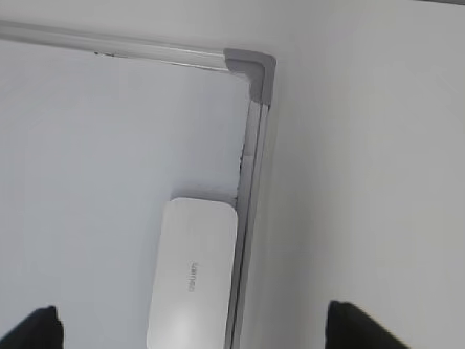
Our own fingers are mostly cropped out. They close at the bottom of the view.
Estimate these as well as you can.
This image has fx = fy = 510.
The distance separating the eraser @ (193,280) from the fingertips is 11.7 in.
